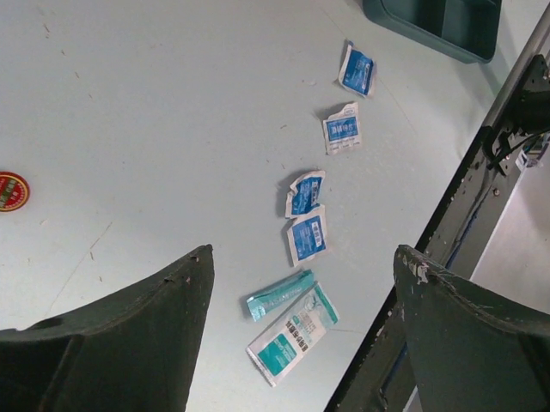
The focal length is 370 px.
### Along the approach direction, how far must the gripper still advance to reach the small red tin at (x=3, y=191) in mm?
76 millimeters

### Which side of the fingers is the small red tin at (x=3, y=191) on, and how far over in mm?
191 millimeters to the left

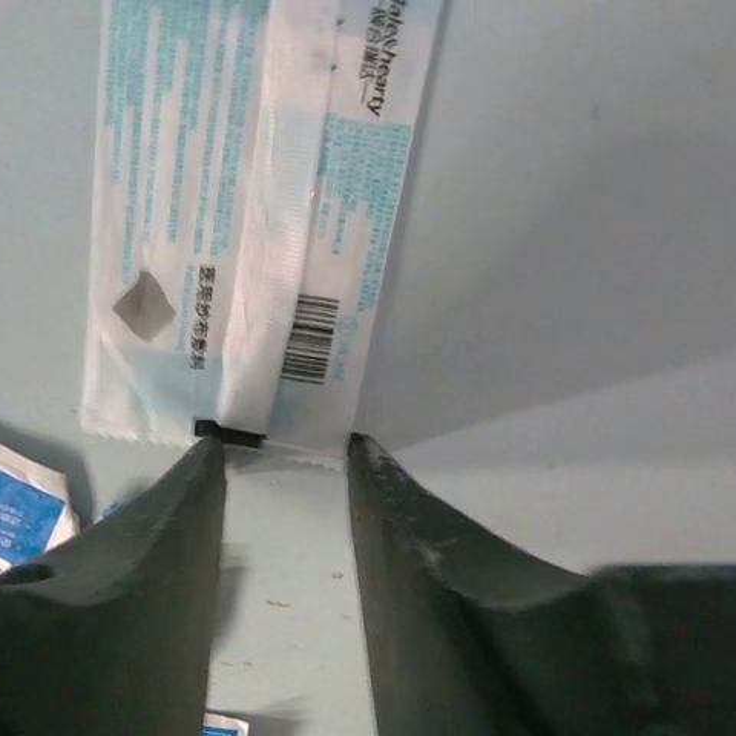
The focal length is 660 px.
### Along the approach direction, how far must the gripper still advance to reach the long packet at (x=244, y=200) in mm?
28 millimeters

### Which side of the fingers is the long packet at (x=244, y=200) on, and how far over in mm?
8 millimeters to the left

